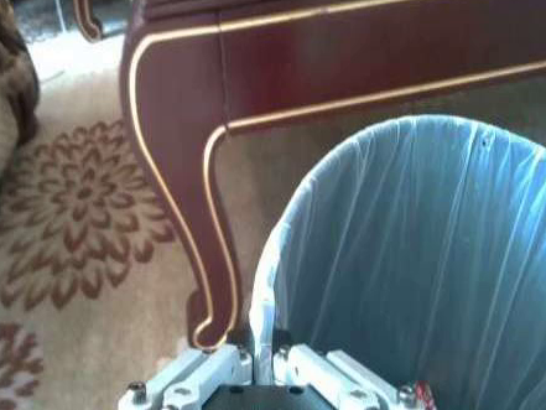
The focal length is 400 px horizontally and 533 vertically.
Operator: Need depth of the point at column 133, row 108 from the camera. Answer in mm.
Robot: 482 mm
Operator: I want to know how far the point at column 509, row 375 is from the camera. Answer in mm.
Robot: 289 mm
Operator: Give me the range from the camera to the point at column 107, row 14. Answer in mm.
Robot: 1711 mm
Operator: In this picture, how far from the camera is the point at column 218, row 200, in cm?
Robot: 57.3 cm
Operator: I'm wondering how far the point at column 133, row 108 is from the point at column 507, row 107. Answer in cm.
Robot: 106.2 cm
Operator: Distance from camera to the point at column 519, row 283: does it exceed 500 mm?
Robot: Nope
